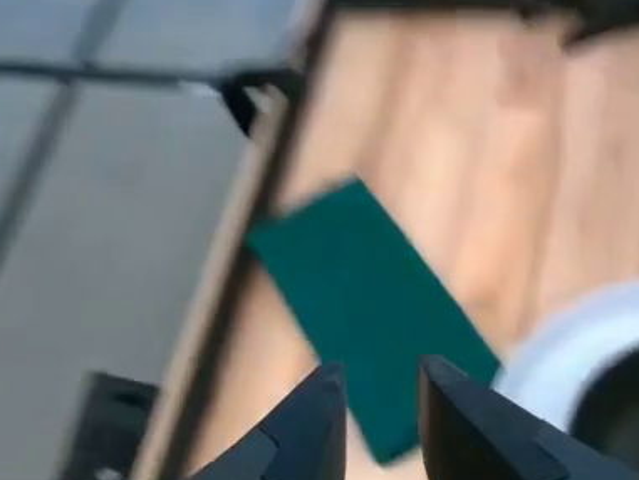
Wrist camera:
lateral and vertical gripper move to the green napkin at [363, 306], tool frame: Right by 0.7 inches, down by 4.5 inches.
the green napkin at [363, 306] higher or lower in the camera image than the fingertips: Higher.
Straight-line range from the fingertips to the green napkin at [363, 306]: 13.5 inches.
